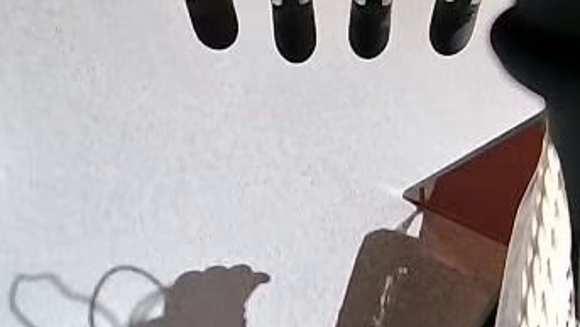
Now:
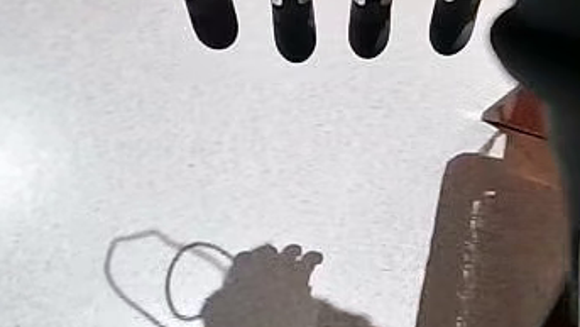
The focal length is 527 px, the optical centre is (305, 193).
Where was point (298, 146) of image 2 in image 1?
[220, 204]
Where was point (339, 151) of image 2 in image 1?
[260, 214]
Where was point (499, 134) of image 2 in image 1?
[417, 213]
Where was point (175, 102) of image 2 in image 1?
[99, 145]
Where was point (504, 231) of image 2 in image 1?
[411, 310]
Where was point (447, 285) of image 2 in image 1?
out of view
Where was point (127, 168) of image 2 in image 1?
[37, 209]
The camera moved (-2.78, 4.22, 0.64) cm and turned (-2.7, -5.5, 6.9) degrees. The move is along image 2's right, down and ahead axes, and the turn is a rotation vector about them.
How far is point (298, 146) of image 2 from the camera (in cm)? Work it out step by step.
Match in image 1: (220, 204)
Lens distortion: small
Without the rotation = (220, 204) rotated by (2.7, 5.5, -6.9) degrees = (272, 186)
Parallax in y = 186 - 146 = 40 px
Pixels from centre = 186 - 193 = -7 px
Depth = (focal length * move down - pixels from centre * move ahead) / parallax = (527 * 4.22 - (-7) * 0.64) / 40 = (2223.94 - (-4.48)) / 40 = 2228.42 / 40 = 55.7 cm
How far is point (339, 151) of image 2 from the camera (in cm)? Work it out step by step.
Match in image 1: (260, 214)
Lens distortion: small
Without the rotation = (260, 214) rotated by (2.7, 5.5, -6.9) degrees = (312, 191)
Parallax in y = 191 - 151 = 40 px
Pixels from centre = 191 - 193 = -2 px
Depth = (focal length * move down - pixels from centre * move ahead) / parallax = (527 * 4.22 - (-2) * 0.64) / 40 = (2223.94 - (-1.28)) / 40 = 2225.22 / 40 = 55.6 cm
